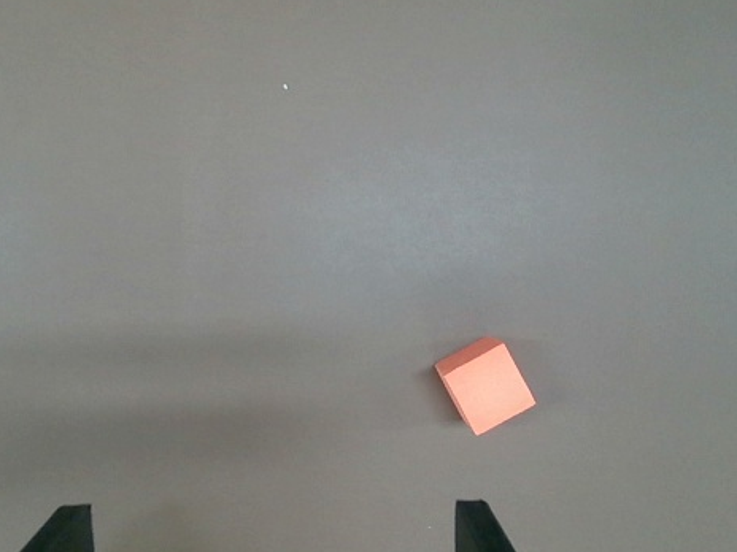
the orange cube width, estimated:
0.064 m
